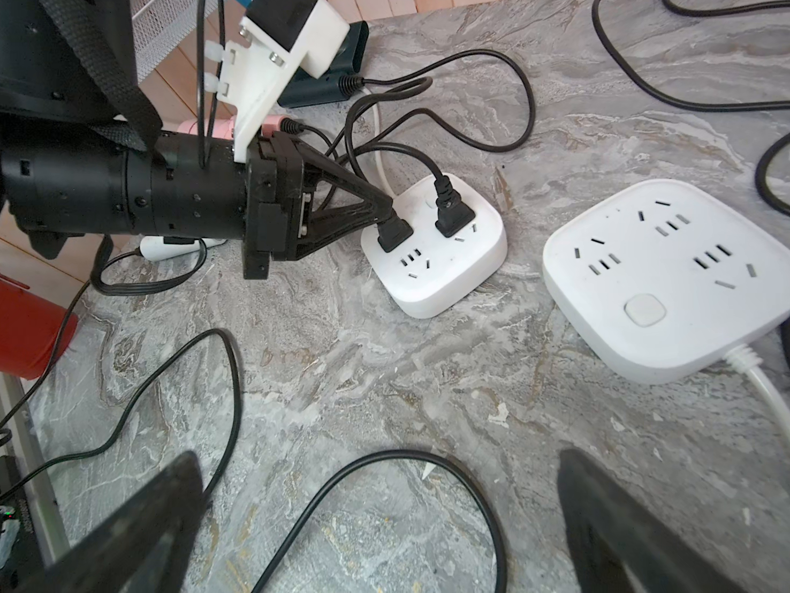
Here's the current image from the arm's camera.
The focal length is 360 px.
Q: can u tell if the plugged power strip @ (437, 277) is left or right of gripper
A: right
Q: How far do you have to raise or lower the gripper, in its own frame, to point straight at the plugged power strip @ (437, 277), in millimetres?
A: 33 mm down
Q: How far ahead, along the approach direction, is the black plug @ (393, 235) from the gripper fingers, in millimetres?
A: 198 mm
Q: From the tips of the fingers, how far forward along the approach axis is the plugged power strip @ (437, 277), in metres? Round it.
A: 0.16 m
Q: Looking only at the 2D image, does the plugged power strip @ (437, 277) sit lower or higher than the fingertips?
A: higher
